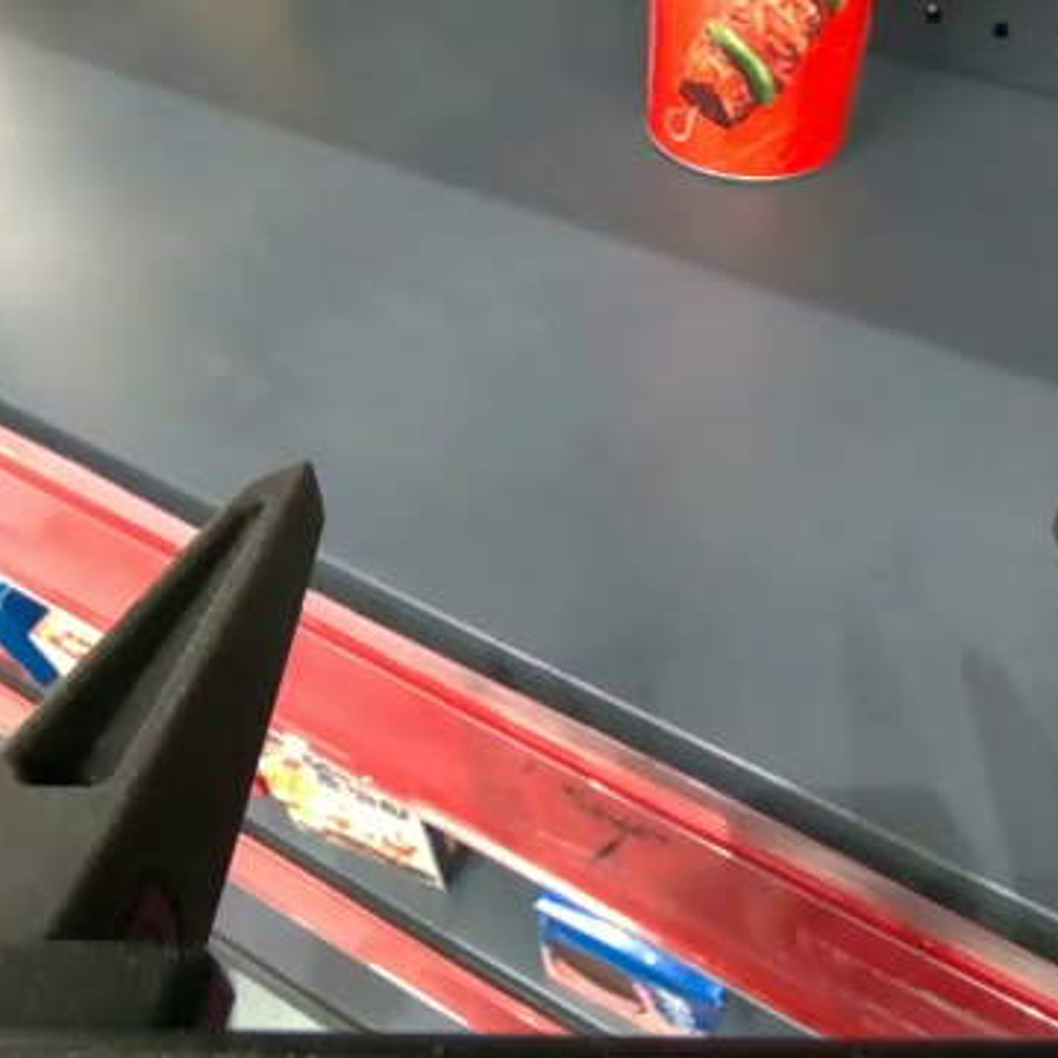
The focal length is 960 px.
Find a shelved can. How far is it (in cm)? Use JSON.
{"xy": [753, 57], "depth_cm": 28.6}
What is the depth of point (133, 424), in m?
0.257
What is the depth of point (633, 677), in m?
0.211
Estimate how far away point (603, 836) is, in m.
0.215
